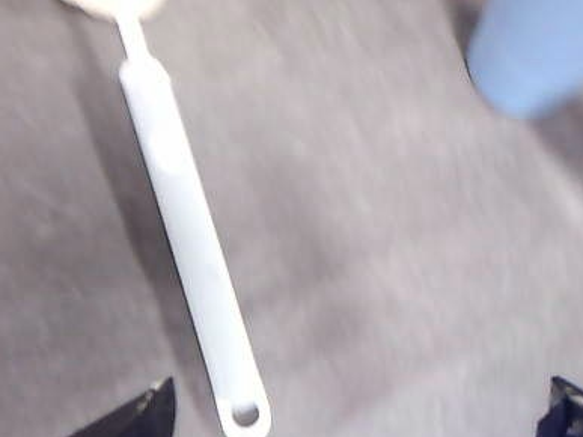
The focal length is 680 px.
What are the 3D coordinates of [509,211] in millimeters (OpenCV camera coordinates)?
(110, -4, 338)

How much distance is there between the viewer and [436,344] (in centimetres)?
30.2

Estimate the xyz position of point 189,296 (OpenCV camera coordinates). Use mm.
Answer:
(-42, 32, 285)

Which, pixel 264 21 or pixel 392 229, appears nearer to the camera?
pixel 392 229

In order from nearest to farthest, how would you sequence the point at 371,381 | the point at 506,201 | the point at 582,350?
the point at 371,381 → the point at 582,350 → the point at 506,201

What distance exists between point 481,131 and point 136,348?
0.665 ft

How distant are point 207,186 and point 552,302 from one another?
173mm

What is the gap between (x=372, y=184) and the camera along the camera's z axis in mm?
329

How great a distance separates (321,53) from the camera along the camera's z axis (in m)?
0.355

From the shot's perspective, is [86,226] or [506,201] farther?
[506,201]

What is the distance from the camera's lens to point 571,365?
309mm

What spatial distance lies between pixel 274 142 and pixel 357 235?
5.9 centimetres

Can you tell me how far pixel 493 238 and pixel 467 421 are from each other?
0.299 feet

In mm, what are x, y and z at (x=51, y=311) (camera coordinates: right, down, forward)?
(-94, 37, 280)

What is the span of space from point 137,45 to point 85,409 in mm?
156

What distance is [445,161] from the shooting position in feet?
1.123

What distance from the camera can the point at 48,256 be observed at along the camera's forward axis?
0.948 ft

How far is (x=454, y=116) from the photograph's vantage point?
13.97 inches

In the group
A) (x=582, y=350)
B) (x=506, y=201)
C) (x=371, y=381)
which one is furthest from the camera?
(x=506, y=201)

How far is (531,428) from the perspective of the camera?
11.56 inches

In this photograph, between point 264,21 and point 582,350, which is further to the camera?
point 264,21

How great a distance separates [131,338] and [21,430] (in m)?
0.051

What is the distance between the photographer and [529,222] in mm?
337
